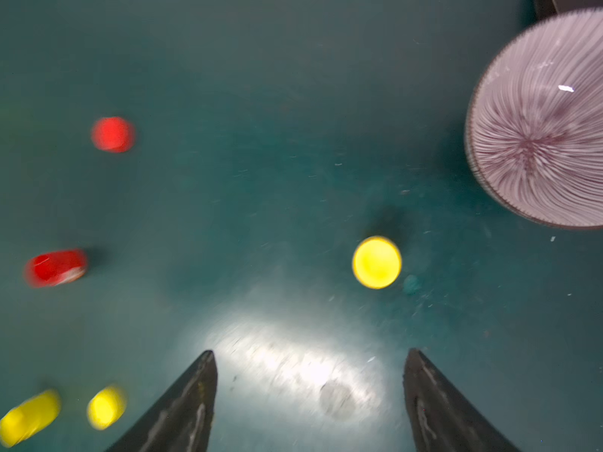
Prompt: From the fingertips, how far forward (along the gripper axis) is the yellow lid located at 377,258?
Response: 90 mm.

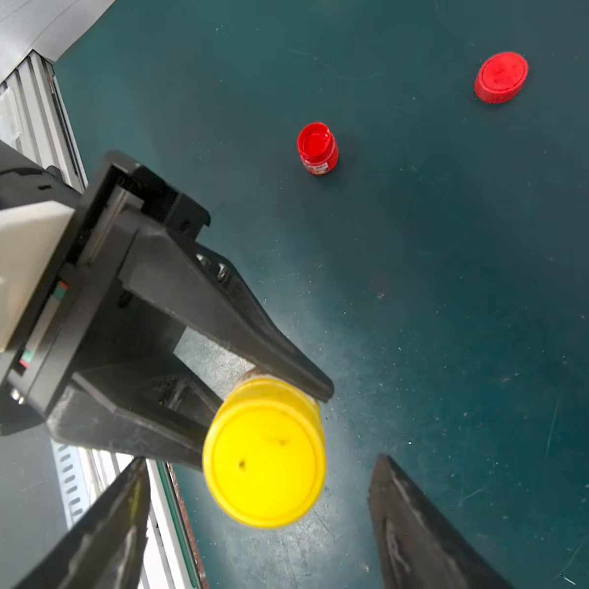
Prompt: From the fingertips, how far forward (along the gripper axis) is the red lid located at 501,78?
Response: 245 mm.

